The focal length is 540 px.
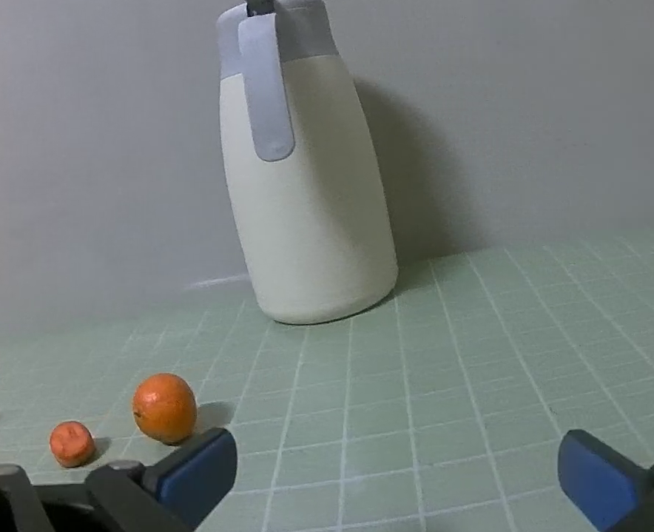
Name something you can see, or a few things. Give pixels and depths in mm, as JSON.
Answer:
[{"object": "cream jug", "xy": [314, 203], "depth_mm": 420}]

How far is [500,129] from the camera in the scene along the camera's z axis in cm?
51.7

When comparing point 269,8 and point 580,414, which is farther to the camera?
point 269,8

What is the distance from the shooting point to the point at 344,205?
1.407 ft

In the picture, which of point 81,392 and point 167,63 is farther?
point 167,63

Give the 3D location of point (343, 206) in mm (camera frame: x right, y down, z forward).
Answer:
(13, -46, 428)

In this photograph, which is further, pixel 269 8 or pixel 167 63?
pixel 167 63

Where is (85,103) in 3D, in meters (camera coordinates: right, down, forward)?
(-0.273, -0.182, 0.557)

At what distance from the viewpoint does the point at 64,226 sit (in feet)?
1.968

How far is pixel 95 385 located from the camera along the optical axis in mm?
439

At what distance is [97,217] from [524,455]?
20.60 inches

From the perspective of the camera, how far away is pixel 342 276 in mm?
441

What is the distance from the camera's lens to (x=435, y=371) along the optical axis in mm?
340

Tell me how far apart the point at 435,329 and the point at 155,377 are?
0.660 ft

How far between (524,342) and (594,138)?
0.281m

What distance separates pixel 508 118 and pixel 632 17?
18.0 cm

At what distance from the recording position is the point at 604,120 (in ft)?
1.638

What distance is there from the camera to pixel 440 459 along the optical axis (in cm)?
25.7
